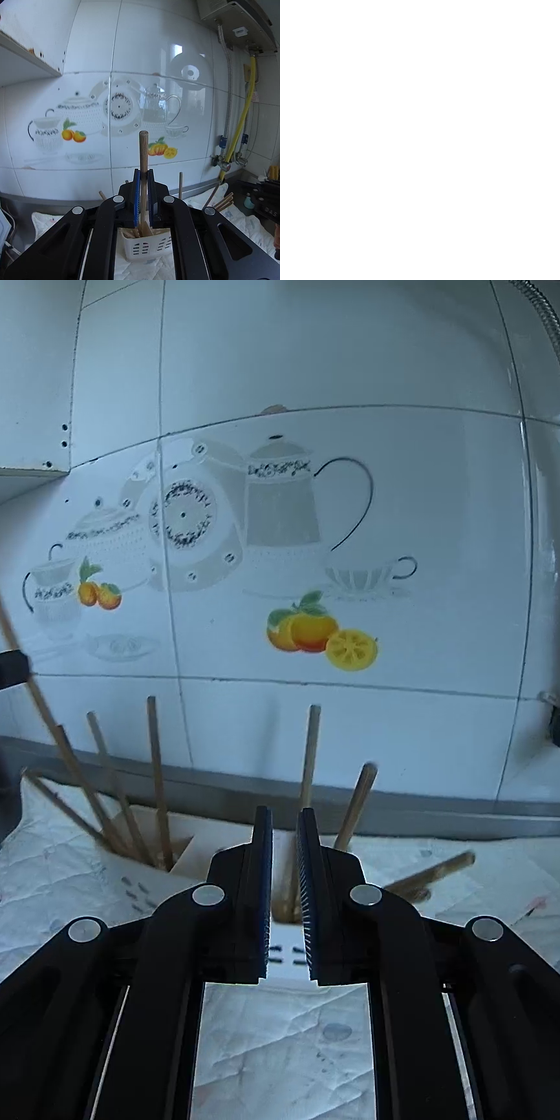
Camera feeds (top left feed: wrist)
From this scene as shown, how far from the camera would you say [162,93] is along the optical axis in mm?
338

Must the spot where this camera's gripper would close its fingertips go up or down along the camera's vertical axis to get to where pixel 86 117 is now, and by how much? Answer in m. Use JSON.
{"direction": "up", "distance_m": 0.087}

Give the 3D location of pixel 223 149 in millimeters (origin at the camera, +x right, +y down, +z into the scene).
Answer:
(300, 34, 413)

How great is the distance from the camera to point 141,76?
12.25 inches

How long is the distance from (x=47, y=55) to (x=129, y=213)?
0.256m

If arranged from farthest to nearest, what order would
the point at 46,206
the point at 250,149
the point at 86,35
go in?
the point at 250,149 → the point at 46,206 → the point at 86,35

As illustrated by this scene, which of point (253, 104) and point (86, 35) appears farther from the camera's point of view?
point (253, 104)

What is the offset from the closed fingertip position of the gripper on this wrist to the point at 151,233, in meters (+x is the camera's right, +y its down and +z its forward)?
(0.018, 0.162, 0.097)

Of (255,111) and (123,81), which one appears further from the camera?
(255,111)

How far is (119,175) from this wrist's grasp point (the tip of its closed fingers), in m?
0.253

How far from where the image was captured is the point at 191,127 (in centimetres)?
39.0

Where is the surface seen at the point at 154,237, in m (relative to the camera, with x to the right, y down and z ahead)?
(0.028, 0.207, 0.225)

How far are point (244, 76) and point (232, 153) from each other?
0.360 metres

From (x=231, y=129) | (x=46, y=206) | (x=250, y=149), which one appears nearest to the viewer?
(x=46, y=206)

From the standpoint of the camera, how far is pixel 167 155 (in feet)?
1.286

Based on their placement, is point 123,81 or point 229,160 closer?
point 123,81

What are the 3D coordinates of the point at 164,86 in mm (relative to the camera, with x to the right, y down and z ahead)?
(65, -146, 334)

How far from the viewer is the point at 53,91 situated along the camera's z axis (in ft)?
0.852

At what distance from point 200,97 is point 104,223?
1.376ft

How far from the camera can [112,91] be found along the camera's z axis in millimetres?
303

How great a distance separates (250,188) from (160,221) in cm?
18.3

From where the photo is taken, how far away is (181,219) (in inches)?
2.37

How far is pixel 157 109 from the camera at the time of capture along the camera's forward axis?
1.136 feet

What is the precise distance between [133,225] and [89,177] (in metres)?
0.312

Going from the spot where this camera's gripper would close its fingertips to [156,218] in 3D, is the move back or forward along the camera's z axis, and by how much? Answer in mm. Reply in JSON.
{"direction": "back", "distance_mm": 65}

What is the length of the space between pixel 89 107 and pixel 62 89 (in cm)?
8.8

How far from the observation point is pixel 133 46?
0.929 feet
